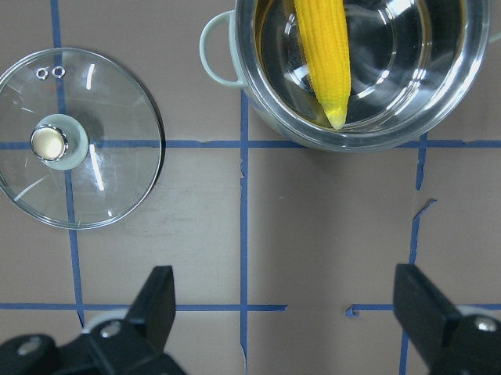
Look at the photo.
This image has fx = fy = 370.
The fingertips lie closer to one of the corn and the lid: the corn.
